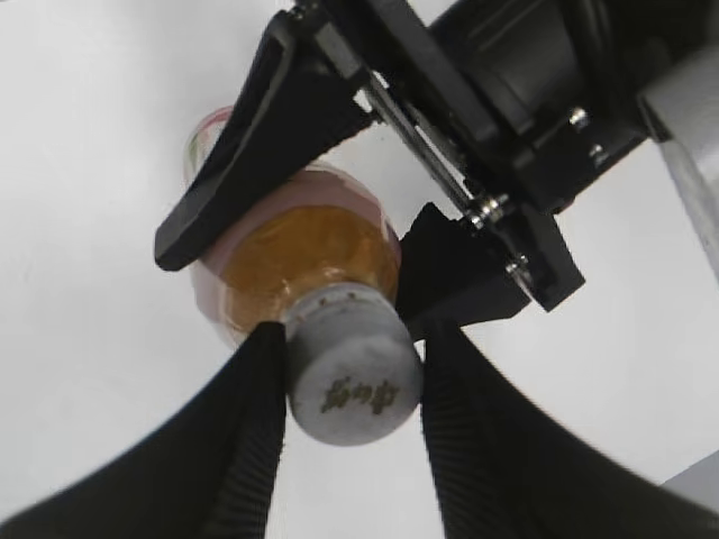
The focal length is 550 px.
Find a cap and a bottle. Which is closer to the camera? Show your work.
Cap: pixel (353, 364), depth ≈ 10.6 cm
Bottle: pixel (308, 261), depth ≈ 14.1 cm
Depths: 10.6 < 14.1
Closer to the camera: cap
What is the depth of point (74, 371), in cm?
31.3
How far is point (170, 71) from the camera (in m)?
0.29
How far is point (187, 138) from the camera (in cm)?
29.8
